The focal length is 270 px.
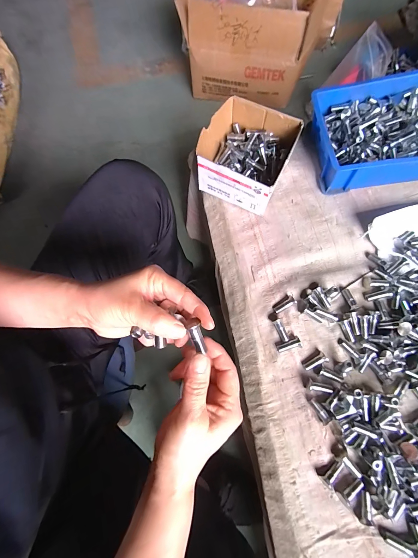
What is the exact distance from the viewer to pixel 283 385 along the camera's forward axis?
38.5cm

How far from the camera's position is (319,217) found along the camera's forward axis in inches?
18.44

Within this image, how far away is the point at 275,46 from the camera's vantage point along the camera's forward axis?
0.80m

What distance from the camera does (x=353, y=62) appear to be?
77.0 cm

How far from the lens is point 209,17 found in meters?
0.78

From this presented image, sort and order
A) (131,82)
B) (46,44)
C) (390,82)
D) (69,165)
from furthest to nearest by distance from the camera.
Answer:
1. (46,44)
2. (131,82)
3. (69,165)
4. (390,82)

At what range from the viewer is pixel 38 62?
115.8cm

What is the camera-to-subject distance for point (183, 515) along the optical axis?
0.716 feet

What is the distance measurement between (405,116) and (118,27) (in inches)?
51.06

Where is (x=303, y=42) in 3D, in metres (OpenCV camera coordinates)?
(0.279, -0.697, 0.780)

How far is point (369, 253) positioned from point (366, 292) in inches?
2.88

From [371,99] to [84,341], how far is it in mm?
646

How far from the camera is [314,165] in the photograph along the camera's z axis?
513mm

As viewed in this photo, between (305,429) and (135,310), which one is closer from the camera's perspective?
(135,310)

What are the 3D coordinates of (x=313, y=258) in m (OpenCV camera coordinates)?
(0.179, -0.034, 0.451)

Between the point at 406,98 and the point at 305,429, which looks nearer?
the point at 305,429

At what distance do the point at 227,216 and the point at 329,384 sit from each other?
31.2 centimetres

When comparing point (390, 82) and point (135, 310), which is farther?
point (390, 82)

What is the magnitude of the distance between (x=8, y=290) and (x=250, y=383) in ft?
1.07

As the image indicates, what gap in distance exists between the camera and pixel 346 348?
0.40 metres

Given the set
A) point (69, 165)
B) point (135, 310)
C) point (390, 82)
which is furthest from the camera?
point (69, 165)

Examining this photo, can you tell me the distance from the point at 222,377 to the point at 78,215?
0.981 ft

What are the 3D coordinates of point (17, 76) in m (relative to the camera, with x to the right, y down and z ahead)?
(-0.738, -0.783, 1.052)
